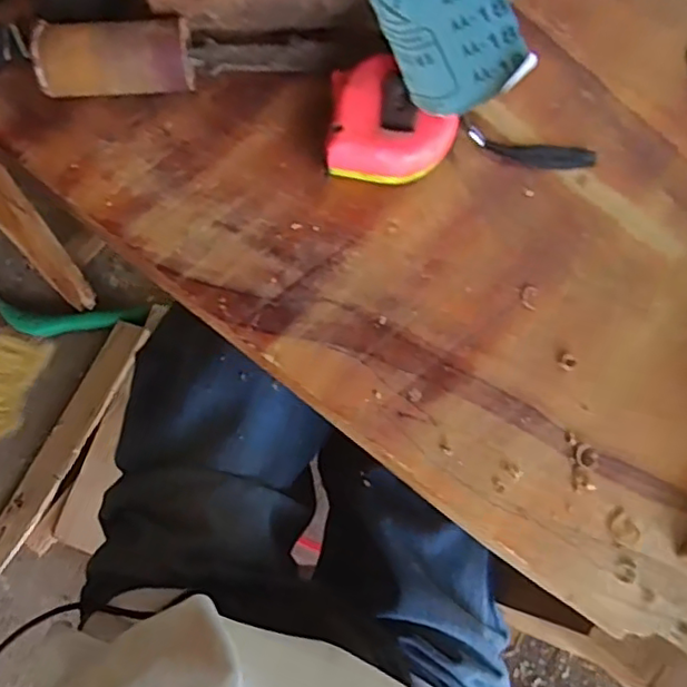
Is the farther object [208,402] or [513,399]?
[208,402]

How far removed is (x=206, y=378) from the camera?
54.3cm

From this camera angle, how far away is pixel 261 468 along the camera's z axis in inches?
21.17

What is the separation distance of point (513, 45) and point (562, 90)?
54 millimetres

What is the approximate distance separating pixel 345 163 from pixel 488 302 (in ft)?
0.35

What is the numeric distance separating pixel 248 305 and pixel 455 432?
0.424 ft

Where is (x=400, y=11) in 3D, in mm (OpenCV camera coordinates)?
(28, -173, 368)

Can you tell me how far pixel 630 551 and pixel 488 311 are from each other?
14.4cm

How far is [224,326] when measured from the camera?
0.35 meters

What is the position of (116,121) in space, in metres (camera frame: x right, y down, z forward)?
(-0.130, -0.125, 0.375)

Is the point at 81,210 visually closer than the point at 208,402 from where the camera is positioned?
Yes

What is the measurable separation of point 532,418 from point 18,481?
1.05 metres

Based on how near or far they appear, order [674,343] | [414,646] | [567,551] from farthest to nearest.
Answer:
[414,646]
[674,343]
[567,551]

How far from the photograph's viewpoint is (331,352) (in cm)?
35.8

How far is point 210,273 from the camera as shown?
1.175 feet

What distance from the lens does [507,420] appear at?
0.36m

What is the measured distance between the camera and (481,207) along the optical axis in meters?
0.39

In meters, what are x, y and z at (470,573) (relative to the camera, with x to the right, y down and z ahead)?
(0.097, 0.178, 0.509)

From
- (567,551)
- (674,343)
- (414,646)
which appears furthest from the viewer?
(414,646)

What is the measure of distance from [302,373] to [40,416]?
979 millimetres

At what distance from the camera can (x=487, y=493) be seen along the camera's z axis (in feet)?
1.14

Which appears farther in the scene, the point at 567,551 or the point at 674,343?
the point at 674,343

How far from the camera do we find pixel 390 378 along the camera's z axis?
1.174 ft
